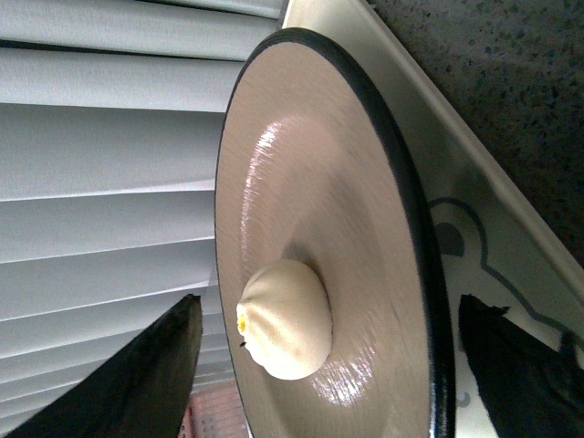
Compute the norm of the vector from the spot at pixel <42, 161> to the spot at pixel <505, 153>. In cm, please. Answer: Approximately 35.7 cm.
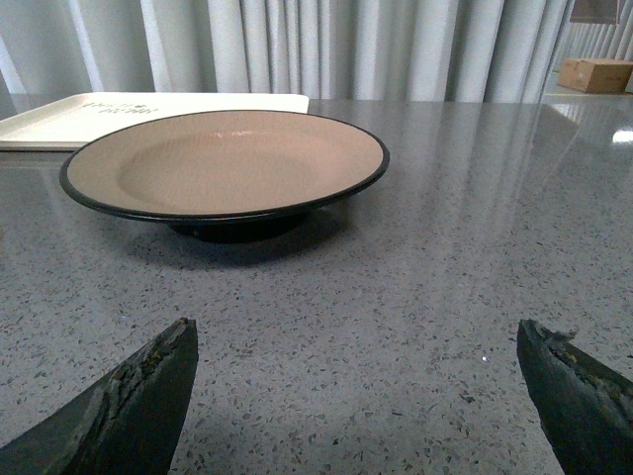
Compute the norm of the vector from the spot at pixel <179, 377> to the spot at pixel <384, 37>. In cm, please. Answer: Approximately 68.5 cm.
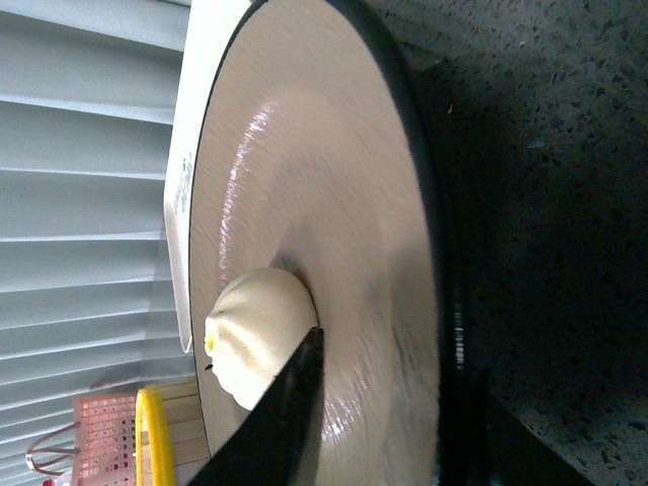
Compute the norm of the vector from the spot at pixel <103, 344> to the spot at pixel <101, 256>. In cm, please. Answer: Approximately 33.5 cm.
